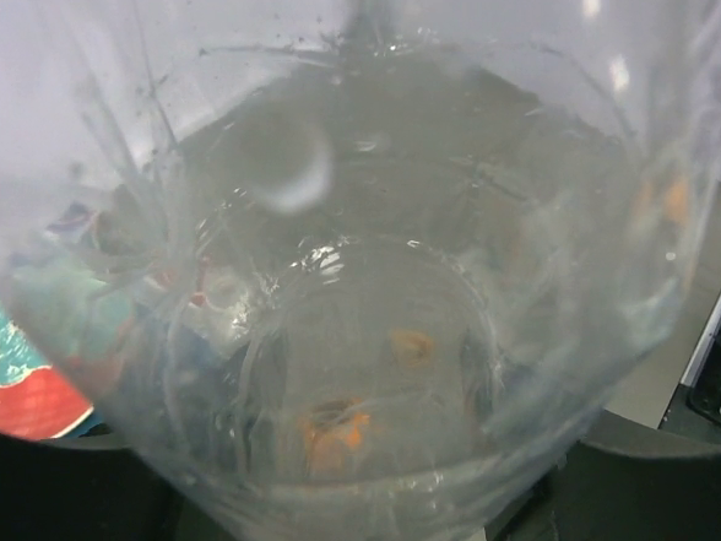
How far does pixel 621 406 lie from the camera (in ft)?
1.616

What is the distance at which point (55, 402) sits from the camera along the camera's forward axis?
474 mm

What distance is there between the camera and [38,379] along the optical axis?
490mm

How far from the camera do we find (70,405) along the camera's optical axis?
1.545 feet

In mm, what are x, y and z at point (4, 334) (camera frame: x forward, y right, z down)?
(517, -383, 69)

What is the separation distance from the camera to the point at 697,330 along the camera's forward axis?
54.2cm

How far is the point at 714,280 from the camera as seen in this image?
22.84 inches

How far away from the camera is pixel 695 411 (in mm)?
489

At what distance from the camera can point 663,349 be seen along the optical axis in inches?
20.81

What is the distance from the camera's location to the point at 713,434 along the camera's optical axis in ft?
1.550

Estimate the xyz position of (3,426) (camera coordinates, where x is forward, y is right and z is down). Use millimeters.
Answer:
(461, -345, 150)

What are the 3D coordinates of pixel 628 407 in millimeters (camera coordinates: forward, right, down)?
(493, 282, 145)
